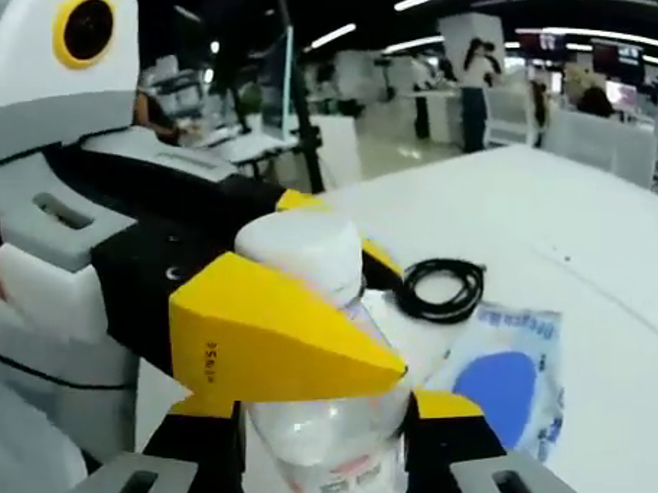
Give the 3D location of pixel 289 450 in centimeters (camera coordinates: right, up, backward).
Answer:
(-1.2, -6.5, -8.1)

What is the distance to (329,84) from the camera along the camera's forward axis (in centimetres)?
445.5

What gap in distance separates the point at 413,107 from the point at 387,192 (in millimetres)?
4150

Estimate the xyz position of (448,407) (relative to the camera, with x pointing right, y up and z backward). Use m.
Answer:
(0.038, -0.051, -0.082)

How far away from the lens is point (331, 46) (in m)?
4.189

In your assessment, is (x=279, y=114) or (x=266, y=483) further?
(x=279, y=114)

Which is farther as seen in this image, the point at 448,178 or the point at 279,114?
the point at 448,178

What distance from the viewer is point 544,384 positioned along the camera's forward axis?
0.202 m

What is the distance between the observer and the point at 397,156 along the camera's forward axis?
3.773m

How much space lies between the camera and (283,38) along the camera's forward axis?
0.522m

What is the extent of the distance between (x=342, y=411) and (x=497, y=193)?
0.635m

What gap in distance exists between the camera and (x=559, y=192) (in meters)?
0.543

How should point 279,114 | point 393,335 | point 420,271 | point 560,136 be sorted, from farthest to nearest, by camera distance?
1. point 560,136
2. point 279,114
3. point 420,271
4. point 393,335

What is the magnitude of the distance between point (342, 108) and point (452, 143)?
185.5 cm

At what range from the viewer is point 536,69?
2.418 metres

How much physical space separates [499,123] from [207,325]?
115.72 inches

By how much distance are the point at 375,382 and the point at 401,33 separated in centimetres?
510.8

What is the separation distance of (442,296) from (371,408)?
0.957 ft

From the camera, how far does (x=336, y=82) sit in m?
4.423

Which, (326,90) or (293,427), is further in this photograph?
(326,90)

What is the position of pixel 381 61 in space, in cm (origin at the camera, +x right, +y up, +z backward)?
(85.0, 290.2, -410.5)

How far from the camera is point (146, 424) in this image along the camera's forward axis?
0.235m

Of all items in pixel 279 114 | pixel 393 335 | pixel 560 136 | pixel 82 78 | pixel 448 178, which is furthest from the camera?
pixel 560 136
